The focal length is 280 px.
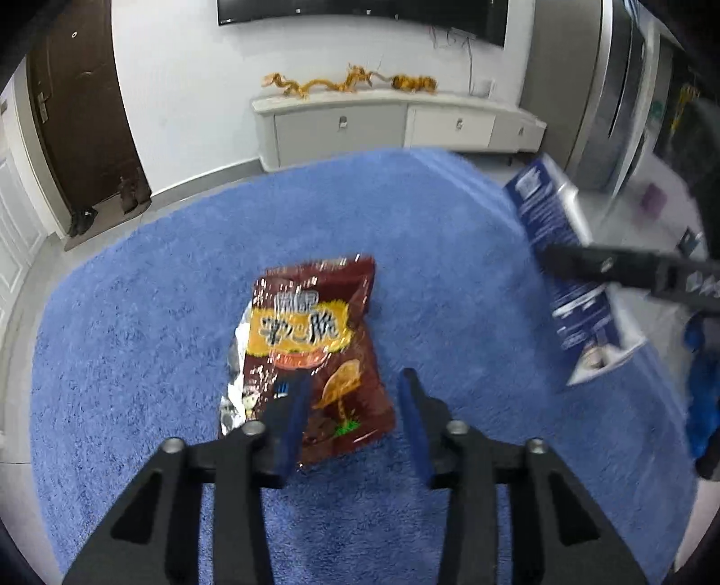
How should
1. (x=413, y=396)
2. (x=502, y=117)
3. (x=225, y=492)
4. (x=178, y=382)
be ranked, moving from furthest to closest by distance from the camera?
(x=502, y=117)
(x=178, y=382)
(x=413, y=396)
(x=225, y=492)

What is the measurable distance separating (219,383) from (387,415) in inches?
4.04

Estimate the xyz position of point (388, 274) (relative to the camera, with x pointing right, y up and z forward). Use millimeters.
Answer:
(24, 23, 205)

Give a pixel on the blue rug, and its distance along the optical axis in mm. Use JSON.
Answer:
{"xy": [158, 315], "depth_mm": 177}

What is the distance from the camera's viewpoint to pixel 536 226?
0.132 m

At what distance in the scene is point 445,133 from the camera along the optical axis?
116.9 cm

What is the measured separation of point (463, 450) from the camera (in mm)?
66

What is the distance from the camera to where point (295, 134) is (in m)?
0.918

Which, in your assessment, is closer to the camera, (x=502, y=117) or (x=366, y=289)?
(x=366, y=289)

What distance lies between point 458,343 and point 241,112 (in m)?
1.352

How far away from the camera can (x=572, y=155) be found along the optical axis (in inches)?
48.20

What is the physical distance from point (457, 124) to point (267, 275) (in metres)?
1.452

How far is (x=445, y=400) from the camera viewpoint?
0.148 metres

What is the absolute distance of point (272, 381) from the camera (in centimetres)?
13.0

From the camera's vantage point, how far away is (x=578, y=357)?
4.53 inches

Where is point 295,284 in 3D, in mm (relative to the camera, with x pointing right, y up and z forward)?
(-37, 13, 168)

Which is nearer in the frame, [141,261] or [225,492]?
[225,492]

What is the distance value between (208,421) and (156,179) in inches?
57.21
